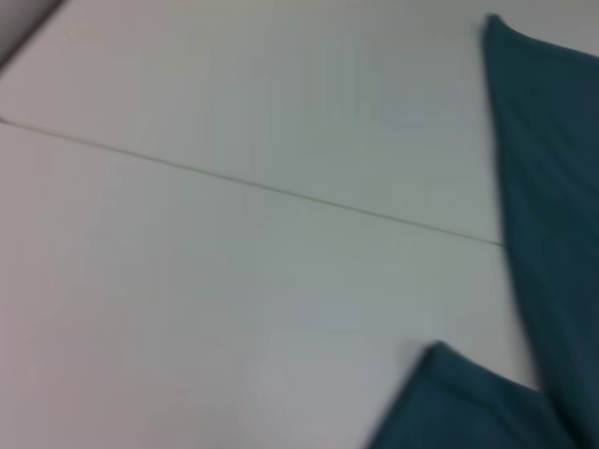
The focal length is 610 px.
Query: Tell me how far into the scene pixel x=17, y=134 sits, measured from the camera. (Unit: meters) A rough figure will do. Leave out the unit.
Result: 0.35
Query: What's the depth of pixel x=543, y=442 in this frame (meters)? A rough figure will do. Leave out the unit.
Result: 0.28
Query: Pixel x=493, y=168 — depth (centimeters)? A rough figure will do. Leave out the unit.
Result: 44
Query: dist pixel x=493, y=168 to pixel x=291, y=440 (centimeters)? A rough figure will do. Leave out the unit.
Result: 27
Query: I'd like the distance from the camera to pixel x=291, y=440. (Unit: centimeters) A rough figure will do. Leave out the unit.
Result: 26
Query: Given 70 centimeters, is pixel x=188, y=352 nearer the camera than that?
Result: Yes
